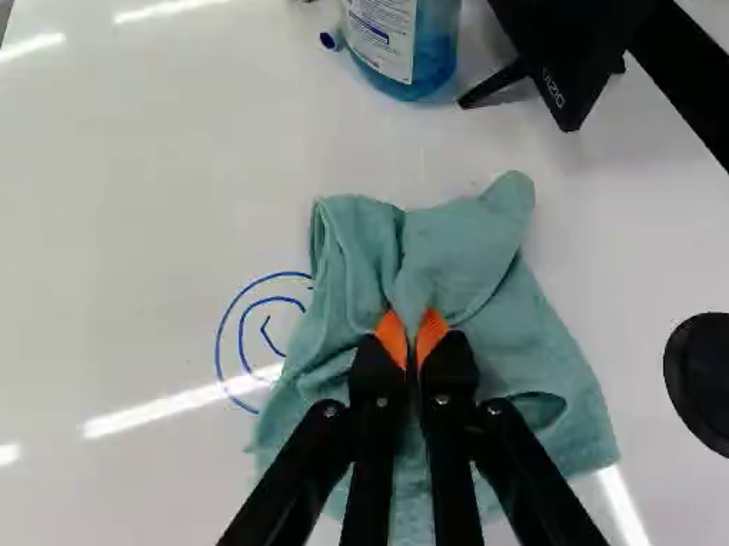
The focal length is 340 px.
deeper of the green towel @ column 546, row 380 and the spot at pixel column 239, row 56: the spot at pixel column 239, row 56
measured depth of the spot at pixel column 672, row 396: 18.3 cm
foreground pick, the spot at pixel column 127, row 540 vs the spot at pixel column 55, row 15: the spot at pixel column 127, row 540
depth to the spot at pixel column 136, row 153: 30.2 cm
